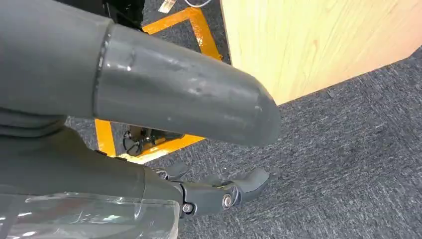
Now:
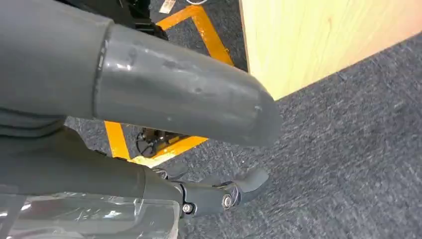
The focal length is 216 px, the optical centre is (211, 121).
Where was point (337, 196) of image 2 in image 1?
[311, 210]
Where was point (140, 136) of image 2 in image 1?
[126, 135]
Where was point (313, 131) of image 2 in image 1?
[296, 144]
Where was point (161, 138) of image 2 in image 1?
[147, 138]
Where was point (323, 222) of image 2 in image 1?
[295, 233]
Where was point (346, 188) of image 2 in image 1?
[321, 203]
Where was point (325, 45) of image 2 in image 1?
[311, 64]
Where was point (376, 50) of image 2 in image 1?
[364, 70]
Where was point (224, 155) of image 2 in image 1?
[207, 160]
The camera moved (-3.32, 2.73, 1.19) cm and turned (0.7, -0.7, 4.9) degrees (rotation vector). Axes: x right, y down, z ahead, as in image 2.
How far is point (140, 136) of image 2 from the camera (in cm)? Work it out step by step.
Same point in image 1: (126, 135)
Lens distortion: small
With the camera's turn undone = (126, 135) rotated by (-0.7, 0.7, -4.9) degrees = (131, 145)
Disparity in x = 131 - 140 = -9 px, too small to triangulate
Depth by eye ~ 75.4 cm
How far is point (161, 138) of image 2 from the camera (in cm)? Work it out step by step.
Same point in image 1: (147, 138)
Lens distortion: small
With the camera's turn undone = (147, 138) rotated by (-0.7, 0.7, -4.9) degrees = (152, 146)
Disparity in x = 152 - 161 = -9 px, too small to triangulate
Depth by eye ~ 70.6 cm
